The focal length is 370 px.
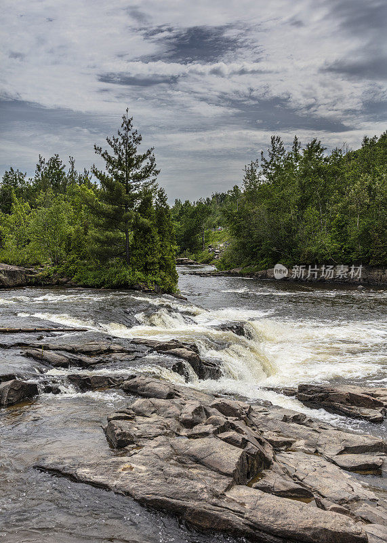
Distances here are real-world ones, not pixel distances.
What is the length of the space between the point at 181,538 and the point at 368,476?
412 centimetres

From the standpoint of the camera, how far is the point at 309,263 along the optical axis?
5028 cm

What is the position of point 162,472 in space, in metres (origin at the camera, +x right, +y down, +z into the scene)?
(-0.48, 3.05, 5.67)

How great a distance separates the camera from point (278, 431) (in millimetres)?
8312

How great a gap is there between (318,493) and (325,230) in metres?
47.7

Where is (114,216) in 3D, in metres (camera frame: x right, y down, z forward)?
(-6.71, -4.71, 31.72)

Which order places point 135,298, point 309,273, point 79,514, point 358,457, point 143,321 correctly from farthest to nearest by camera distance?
point 309,273 > point 135,298 > point 143,321 > point 358,457 > point 79,514

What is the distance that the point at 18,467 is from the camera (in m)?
6.11

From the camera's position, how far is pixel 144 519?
16.5ft

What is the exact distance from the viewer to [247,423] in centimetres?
793

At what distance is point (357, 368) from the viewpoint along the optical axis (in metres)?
14.1

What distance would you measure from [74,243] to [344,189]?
4509 centimetres

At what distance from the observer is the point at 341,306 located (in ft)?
93.5

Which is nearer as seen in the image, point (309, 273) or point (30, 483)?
point (30, 483)

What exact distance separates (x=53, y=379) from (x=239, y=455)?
20.7 feet

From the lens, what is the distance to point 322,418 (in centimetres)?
1000

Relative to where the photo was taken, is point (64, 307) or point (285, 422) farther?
point (64, 307)

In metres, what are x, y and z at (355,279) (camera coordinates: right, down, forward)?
(19.50, 0.94, 44.75)

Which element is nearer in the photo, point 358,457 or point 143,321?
point 358,457

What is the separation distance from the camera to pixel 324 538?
14.8 feet

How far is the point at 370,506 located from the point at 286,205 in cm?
5248

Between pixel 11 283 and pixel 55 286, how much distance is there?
349 cm

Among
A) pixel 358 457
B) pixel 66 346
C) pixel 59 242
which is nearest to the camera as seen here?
pixel 358 457
